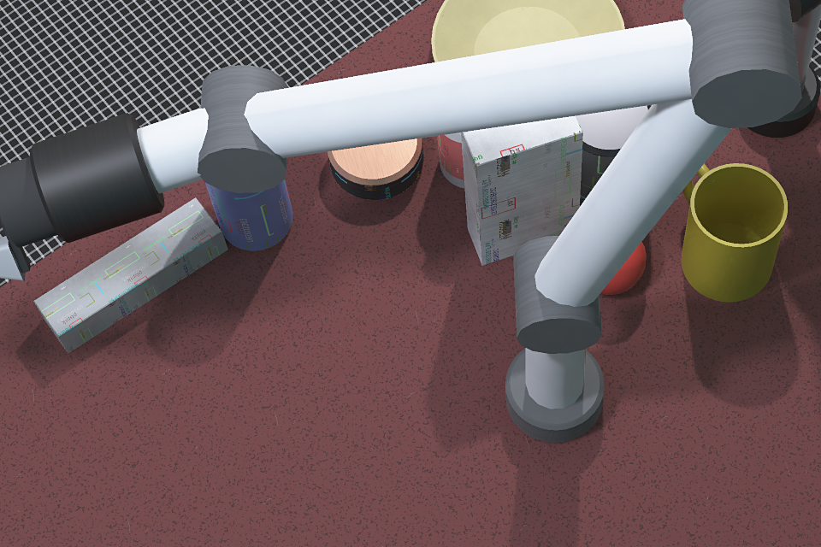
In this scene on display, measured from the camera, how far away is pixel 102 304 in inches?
58.51

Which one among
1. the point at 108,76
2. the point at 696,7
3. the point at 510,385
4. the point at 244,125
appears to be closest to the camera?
the point at 696,7

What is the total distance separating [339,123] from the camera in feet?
3.75

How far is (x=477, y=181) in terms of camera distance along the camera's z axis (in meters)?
1.39

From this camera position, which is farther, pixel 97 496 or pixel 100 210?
pixel 97 496

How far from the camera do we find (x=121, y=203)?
3.898 feet

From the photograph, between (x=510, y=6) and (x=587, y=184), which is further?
(x=510, y=6)

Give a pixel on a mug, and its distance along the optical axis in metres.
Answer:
(735,219), 1.512 metres

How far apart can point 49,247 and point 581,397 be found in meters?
1.25

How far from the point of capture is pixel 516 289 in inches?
50.55

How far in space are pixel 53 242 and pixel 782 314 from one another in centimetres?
130.4

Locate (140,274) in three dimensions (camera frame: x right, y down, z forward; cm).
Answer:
(-23.2, 0.1, 149.7)

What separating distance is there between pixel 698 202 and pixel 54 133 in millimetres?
1356

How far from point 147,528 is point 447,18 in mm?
547

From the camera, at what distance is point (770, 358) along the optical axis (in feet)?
4.80

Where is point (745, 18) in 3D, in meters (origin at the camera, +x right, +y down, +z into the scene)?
(0.188, -0.144, 0.977)

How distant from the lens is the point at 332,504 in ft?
4.69

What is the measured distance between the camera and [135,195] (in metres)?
1.19
